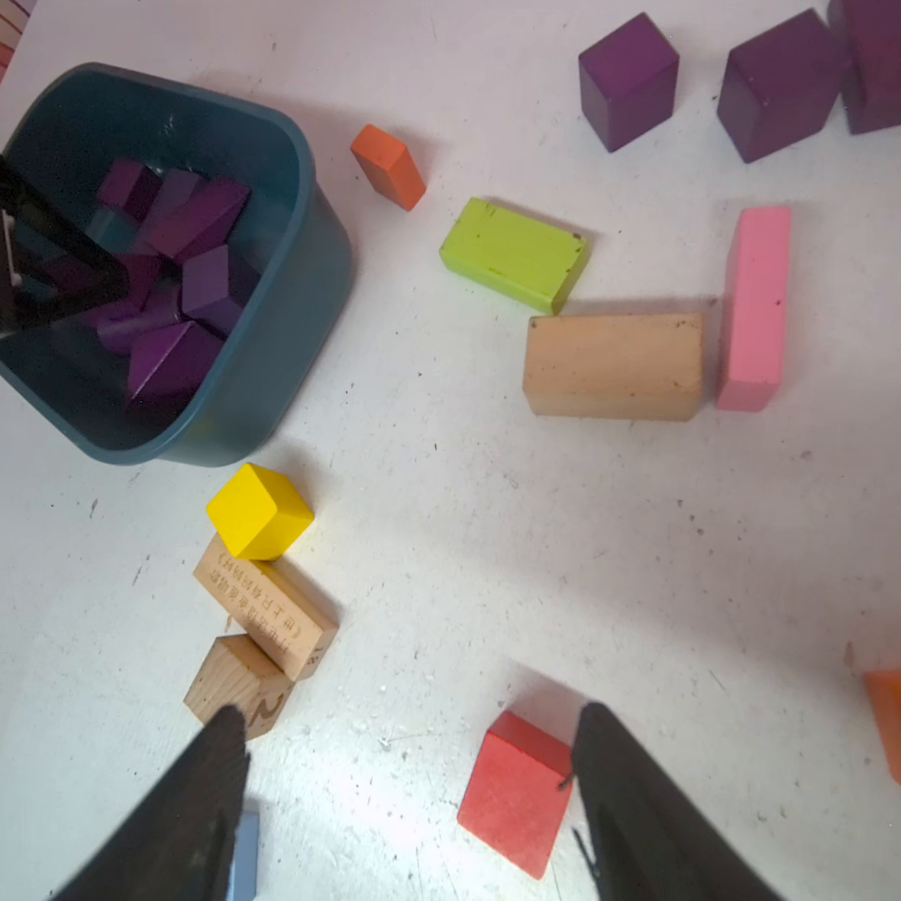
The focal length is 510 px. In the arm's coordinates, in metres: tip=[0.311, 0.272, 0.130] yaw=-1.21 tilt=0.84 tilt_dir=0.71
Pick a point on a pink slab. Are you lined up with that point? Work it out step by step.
Pink slab: pixel (750, 374)
Spot straight below the gripper: (521, 675)
Offset right in the picture ≈ 0.087 m
Offset up in the picture ≈ 0.092 m
Picture right, in the arm's axes = (cos(yaw), sin(yaw)) = (cos(-1.21), sin(-1.21)) = (0.353, -0.936)
Picture up, in the arm's axes = (-sin(yaw), cos(yaw)) = (0.936, 0.353)
Move = offset right × picture right + offset up × picture up = 0.087 × (0.353, -0.936) + 0.092 × (0.936, 0.353) = (0.117, -0.049) m
Target = tip + move = (0.311, 0.272) + (0.117, -0.049) = (0.428, 0.223) m
Distance to move = √(0.117² + (-0.049)²) = 0.127 m
Lined up (within 0.02 m)? 0.127 ≥ 0.02, so no
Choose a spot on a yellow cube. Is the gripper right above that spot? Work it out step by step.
Yellow cube: pixel (262, 514)
Spot straight below the gripper: (521, 675)
Offset right in the picture ≈ -0.107 m
Offset up in the picture ≈ 0.060 m
Picture right, in the arm's axes = (cos(yaw), sin(yaw)) = (cos(-1.21), sin(-1.21)) = (0.353, -0.936)
Picture up, in the arm's axes = (-sin(yaw), cos(yaw)) = (0.936, 0.353)
Move = offset right × picture right + offset up × picture up = -0.107 × (0.353, -0.936) + 0.060 × (0.936, 0.353) = (0.018, 0.121) m
Target = tip + move = (0.311, 0.272) + (0.018, 0.121) = (0.329, 0.393) m
Distance to move = √(0.018² + 0.121²) = 0.122 m
Lined up (within 0.02 m)? 0.122 ≥ 0.02, so no
